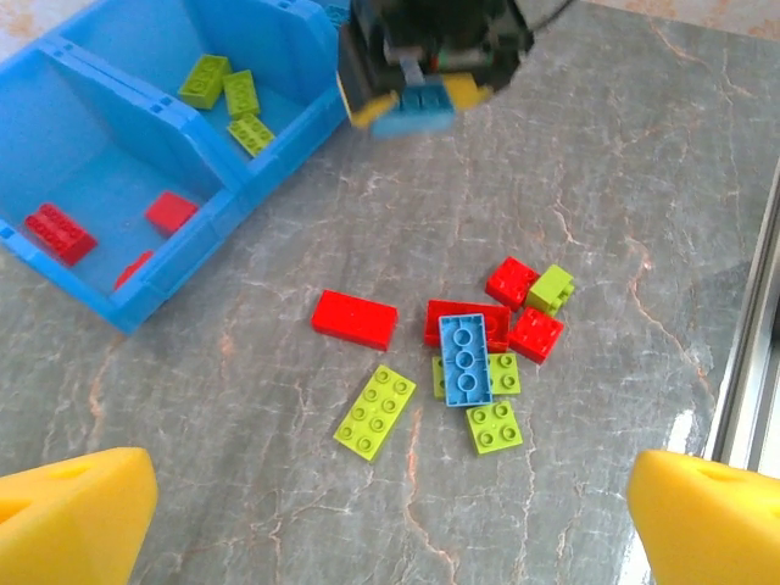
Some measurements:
<question>If a sheet were pulled sideways across the picture so it covered the yellow-green lego near [372, 417] before the green brick near [494, 427], which side would it come from, right or left?</question>
<answer>left</answer>
<question>Would it be false to say the yellow-green lego near [372, 417] is to the left of the green brick near [494, 427] from the camera's view?</question>
<answer>no</answer>
<question>Scanning the camera image from right to left, does the long blue brick near [464, 346] show up later than the gripper?</question>
<answer>no</answer>
